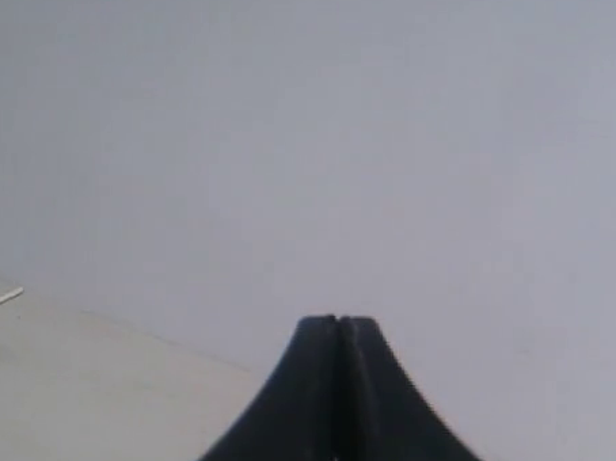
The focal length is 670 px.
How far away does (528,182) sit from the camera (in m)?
0.61

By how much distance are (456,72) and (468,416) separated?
1.142ft

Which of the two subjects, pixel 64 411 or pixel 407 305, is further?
pixel 407 305

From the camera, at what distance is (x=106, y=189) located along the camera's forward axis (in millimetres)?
689

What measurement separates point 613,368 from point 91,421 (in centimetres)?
48.1

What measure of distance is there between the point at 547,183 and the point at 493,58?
12.7cm

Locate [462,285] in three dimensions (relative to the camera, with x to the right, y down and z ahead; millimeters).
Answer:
(151, 54, 654)

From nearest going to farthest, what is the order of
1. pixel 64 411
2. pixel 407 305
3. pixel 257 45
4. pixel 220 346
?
pixel 64 411
pixel 257 45
pixel 407 305
pixel 220 346

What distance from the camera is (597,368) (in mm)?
655

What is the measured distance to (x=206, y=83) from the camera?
0.64m

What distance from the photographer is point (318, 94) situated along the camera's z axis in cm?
62.6

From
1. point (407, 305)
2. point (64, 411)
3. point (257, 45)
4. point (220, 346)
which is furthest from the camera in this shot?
point (220, 346)

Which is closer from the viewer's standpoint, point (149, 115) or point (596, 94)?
point (596, 94)

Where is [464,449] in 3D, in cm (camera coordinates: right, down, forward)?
(1.8, 2.4, 7.6)

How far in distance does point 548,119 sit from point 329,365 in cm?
55.6

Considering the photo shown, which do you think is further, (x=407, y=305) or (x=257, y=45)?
(x=407, y=305)

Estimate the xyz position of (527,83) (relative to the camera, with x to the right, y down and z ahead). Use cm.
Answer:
(19.8, -13.3, 59.0)

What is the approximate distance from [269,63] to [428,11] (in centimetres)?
15.4

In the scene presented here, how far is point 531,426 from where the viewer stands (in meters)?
0.68

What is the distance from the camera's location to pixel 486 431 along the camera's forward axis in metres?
0.69

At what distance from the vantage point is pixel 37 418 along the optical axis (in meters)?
0.55

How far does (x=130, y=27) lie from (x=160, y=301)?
0.28 metres

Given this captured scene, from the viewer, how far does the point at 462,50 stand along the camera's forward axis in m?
0.59
